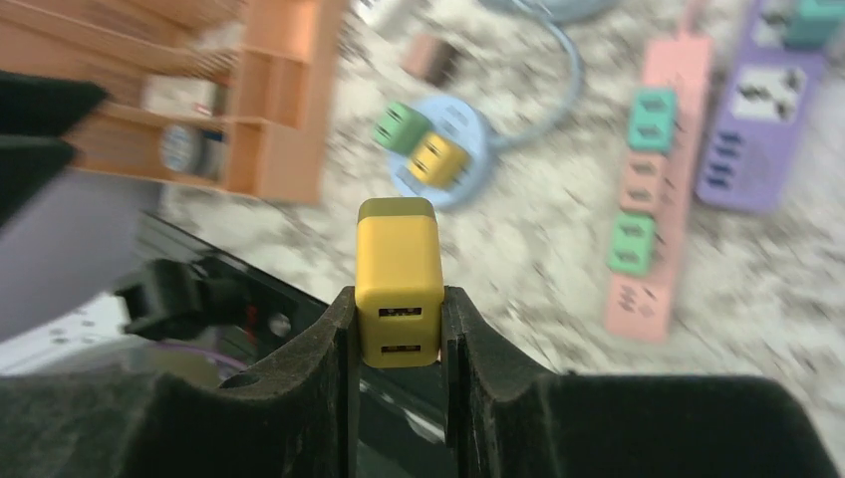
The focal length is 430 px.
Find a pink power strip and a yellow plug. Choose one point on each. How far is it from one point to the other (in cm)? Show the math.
Pink power strip: at (676, 70), depth ≈ 31.7 cm
Yellow plug: at (400, 291), depth ≈ 12.1 cm
Gap in the image plane ≈ 23.9 cm
Depth gap = 31.7 - 12.1 = 19.6 cm
Straight-line distance = √(gap in the image plane² + depth gap²) = √(23.9² + 19.6²) = 30.9 cm
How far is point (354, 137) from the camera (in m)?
0.505
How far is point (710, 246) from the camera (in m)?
0.327
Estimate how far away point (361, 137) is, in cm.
49.9
